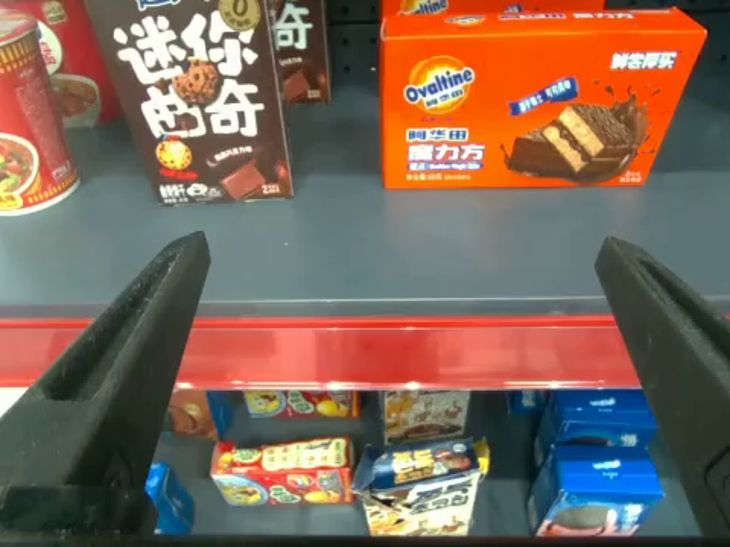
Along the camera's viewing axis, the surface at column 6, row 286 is 277 millimeters out.
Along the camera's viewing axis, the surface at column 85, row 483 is 72 millimeters out.
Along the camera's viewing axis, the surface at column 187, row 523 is 580 millimeters out.
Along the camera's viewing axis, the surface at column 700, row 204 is 327 millimeters out.
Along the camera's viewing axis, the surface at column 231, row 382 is 265 millimeters out.
